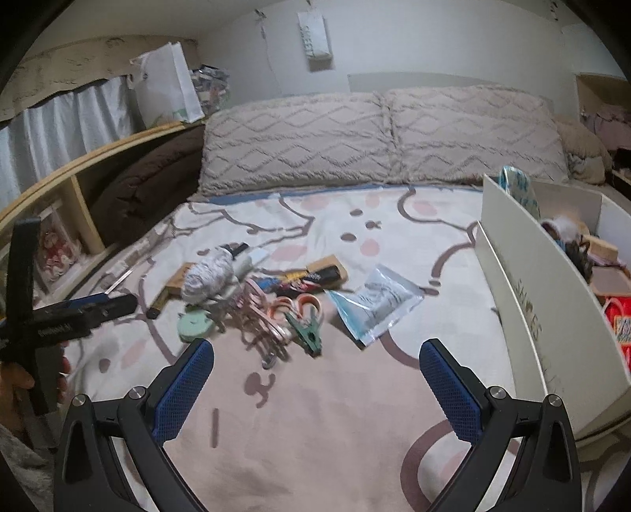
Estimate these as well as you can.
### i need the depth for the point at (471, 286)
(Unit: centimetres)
25 cm

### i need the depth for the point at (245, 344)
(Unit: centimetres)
24 cm

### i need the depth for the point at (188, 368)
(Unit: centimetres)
8 cm

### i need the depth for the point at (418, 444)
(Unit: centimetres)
13 cm

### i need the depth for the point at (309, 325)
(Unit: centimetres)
23 cm

